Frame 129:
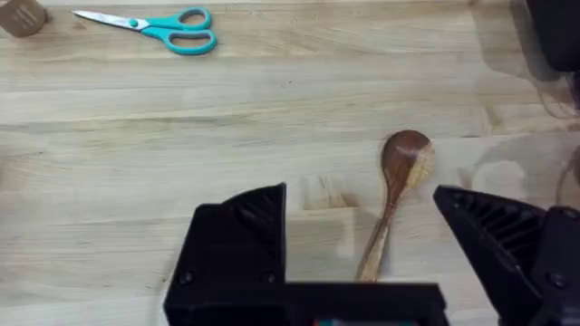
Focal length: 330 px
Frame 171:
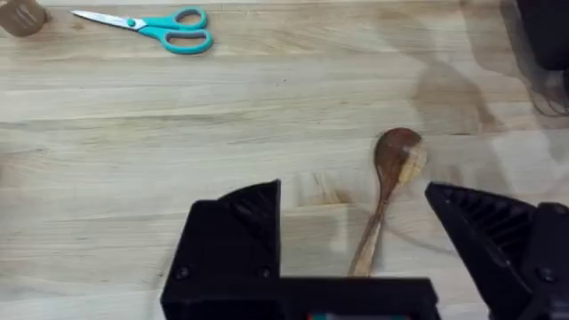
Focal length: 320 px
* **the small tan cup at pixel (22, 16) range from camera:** 44 cm
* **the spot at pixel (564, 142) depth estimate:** 48 cm
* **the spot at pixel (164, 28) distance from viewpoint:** 47 cm
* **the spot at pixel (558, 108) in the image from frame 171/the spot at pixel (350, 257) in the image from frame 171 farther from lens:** the spot at pixel (558, 108) in the image from frame 171
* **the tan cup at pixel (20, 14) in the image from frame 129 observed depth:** 44 cm
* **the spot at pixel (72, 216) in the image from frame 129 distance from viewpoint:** 41 cm
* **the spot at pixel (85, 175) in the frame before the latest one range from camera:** 43 cm
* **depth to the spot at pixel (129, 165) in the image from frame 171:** 43 cm
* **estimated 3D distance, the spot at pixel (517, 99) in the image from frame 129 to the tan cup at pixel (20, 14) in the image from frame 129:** 70 cm
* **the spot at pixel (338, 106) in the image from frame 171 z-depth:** 47 cm
